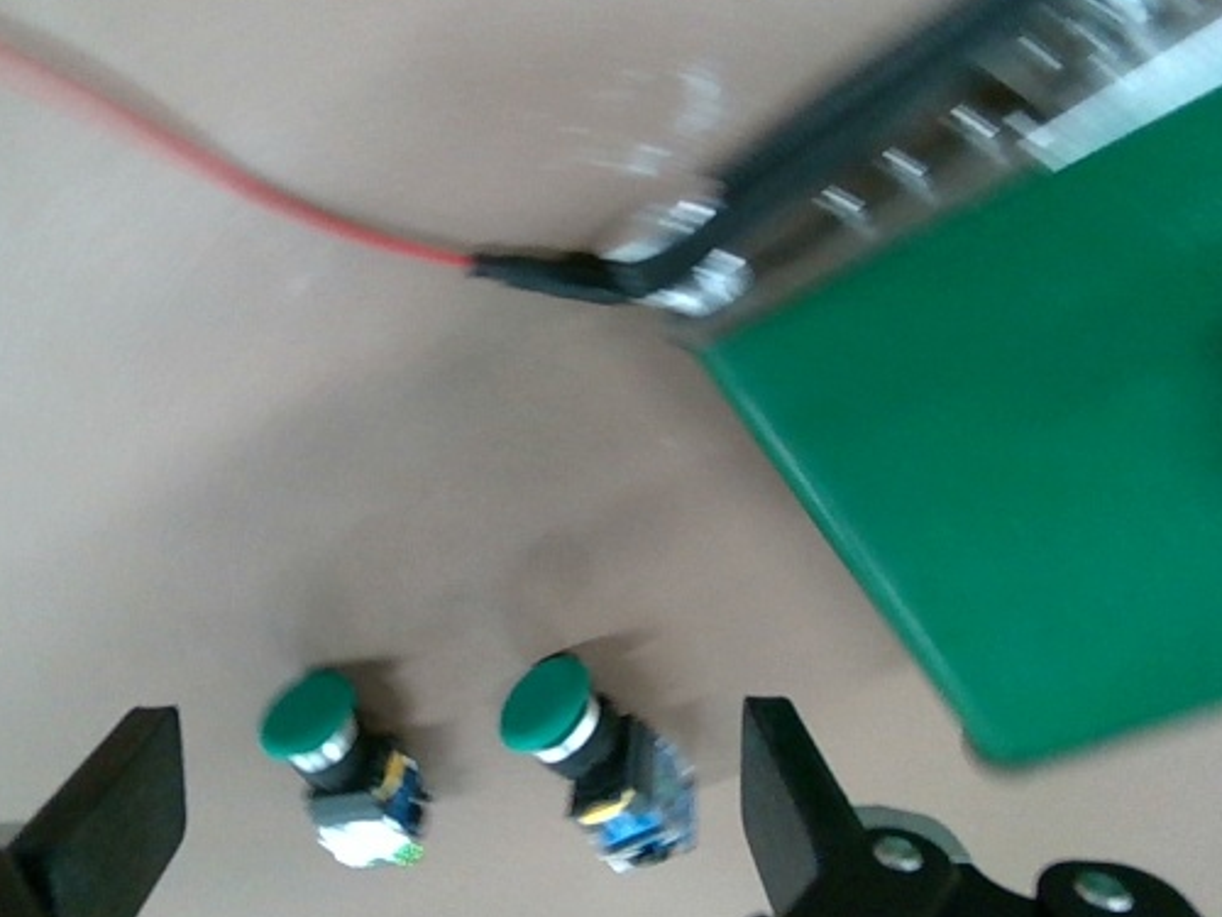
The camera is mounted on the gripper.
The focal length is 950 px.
Question: Please work out how wide the green-capped button at column 546, row 707 is. Answer in metres.
Answer: 0.038 m wide.

Question: The green-capped button at column 546, row 707 — depth (metres)?
Answer: 0.330 m.

